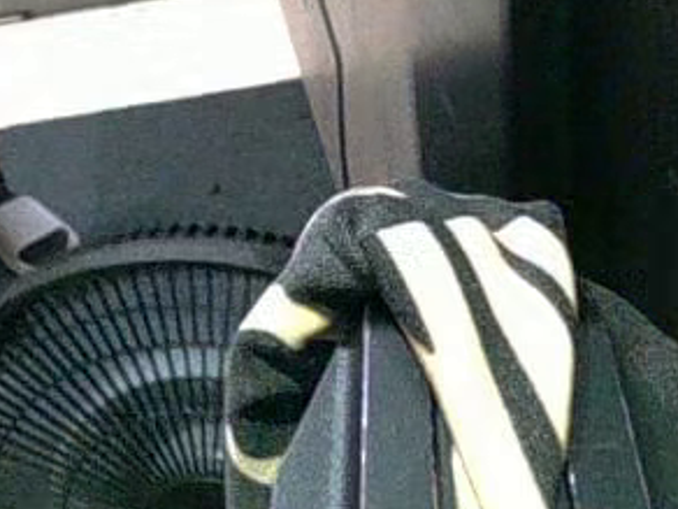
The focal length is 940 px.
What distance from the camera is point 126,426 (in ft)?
1.68

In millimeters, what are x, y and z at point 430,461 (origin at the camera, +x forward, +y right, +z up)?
(75, 7, -16)

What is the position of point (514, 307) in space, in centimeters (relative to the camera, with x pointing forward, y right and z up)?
(8.3, 1.5, -0.4)

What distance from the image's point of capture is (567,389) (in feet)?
0.26

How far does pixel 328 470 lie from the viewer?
7.7cm

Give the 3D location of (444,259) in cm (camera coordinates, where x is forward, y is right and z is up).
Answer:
(8.7, 1.0, 0.0)

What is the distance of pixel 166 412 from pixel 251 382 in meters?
0.42

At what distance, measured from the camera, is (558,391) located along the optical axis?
7.8 centimetres

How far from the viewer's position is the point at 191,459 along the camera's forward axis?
1.693ft

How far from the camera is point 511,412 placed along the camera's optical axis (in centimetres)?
7.7

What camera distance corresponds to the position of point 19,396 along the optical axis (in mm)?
507

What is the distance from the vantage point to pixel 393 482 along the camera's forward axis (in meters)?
0.07

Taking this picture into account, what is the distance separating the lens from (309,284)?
93mm
